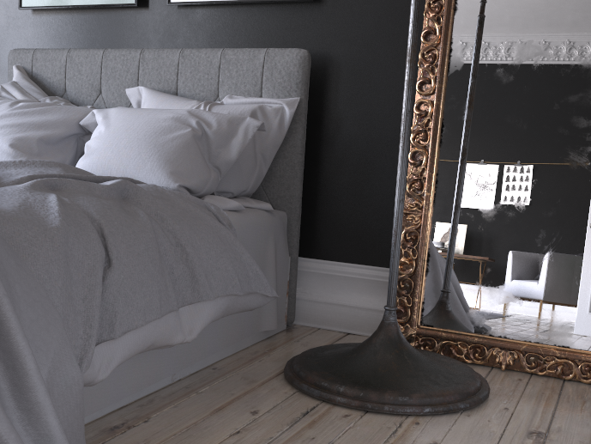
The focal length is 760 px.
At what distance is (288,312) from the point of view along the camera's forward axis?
3593 mm

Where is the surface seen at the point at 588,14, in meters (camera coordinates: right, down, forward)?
(1.14, -0.81, 3.05)

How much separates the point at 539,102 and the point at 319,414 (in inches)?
61.5

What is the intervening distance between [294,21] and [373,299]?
1354mm

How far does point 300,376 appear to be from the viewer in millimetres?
2728

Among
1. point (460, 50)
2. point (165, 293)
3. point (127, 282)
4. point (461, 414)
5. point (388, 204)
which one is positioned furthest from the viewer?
point (388, 204)

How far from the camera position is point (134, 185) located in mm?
2641

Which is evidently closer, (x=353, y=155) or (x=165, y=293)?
(x=165, y=293)

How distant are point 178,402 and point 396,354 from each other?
2.67 ft

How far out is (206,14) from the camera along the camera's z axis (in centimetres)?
382

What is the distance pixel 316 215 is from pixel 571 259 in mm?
1183

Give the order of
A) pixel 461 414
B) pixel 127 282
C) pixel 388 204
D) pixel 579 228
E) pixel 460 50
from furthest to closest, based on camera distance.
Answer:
pixel 388 204, pixel 460 50, pixel 579 228, pixel 461 414, pixel 127 282

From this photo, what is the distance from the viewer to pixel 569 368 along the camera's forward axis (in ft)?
9.92

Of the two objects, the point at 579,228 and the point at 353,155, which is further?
the point at 353,155

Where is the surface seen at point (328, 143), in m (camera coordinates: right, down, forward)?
(0.15, -0.37, 3.61)

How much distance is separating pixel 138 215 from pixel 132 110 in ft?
3.31

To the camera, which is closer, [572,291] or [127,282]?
[127,282]

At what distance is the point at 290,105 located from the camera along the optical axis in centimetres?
346

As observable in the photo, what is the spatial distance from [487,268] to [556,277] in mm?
270

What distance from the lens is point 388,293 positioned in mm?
2831

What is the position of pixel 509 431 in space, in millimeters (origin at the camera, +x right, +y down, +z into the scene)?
(683, 670, 2422)

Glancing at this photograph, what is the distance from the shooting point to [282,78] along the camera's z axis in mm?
3502

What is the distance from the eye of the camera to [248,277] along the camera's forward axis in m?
2.72
